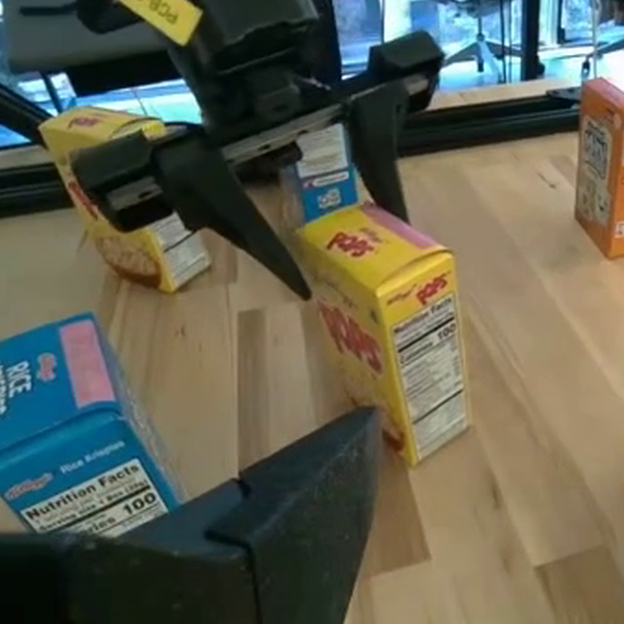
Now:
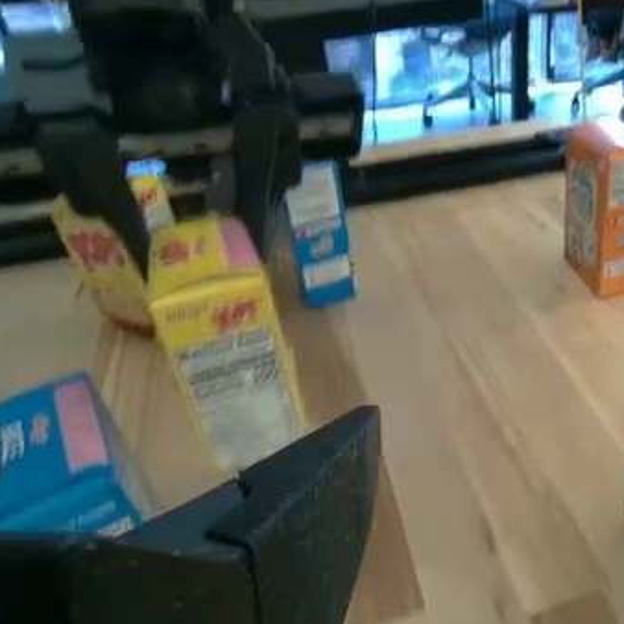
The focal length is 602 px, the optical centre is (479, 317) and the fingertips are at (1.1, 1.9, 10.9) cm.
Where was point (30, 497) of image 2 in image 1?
[38, 433]
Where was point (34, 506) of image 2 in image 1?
[41, 441]
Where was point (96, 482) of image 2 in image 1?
[104, 419]
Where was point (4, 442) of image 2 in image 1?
[11, 379]
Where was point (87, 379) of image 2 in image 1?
[93, 319]
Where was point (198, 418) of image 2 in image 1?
[206, 358]
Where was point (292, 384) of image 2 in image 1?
[301, 333]
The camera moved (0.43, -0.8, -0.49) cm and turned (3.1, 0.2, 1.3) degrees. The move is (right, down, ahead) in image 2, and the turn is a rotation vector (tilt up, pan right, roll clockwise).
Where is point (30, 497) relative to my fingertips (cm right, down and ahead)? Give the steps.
Match in image 1: (38, 433)
Lens distortion: small, but the shift is too small to rely on once the turn is undone
Depth: about 19.3 cm
Right of the camera: about -14.6 cm
Down from the camera: about 5.9 cm
From the fingertips = (right, down, depth) - fingertips = (-14.6, 5.9, 19.3) - (1.1, 1.9, 10.9) = (-15.7, 4.0, 8.4) cm
Between the fingers? no
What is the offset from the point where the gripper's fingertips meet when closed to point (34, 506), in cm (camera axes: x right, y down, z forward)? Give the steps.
Match in image 1: (41, 441)
Lens distortion: small, but the shift is too small to rely on once the turn is undone
Depth: about 19.1 cm
Right of the camera: about -14.3 cm
Down from the camera: about 6.1 cm
From the fingertips = (right, down, depth) - fingertips = (-14.3, 6.1, 19.1) - (1.1, 1.9, 10.9) = (-15.4, 4.2, 8.2) cm
Between the fingers? no
